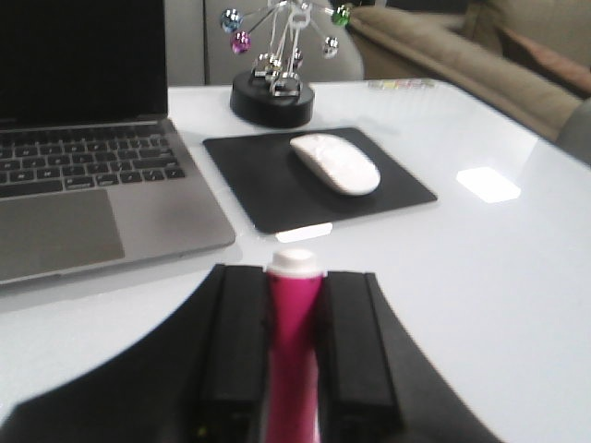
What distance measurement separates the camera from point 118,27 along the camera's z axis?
1.426 feet

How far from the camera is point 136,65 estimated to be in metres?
0.459

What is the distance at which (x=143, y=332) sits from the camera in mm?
287

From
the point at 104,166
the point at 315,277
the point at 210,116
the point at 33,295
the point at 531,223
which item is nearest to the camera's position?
the point at 315,277

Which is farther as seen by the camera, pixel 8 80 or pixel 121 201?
pixel 8 80

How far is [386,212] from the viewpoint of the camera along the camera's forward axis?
0.444 metres

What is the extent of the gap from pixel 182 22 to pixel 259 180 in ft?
1.329

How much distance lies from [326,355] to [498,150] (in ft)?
1.941

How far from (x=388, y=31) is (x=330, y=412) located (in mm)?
1487

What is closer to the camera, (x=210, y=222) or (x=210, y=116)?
(x=210, y=222)

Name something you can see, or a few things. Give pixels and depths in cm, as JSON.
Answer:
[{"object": "pink marker", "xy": [293, 336], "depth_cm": 11.1}]

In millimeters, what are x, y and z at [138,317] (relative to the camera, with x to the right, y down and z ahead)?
(-102, 76, 294)

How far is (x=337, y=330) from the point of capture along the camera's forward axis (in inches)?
3.56

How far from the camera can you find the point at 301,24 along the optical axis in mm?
503

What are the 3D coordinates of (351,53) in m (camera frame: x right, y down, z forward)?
(0.092, -0.246, 0.759)

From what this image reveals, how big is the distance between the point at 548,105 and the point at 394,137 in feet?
2.232

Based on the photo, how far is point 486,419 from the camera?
0.282 metres

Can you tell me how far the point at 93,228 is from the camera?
0.339 metres
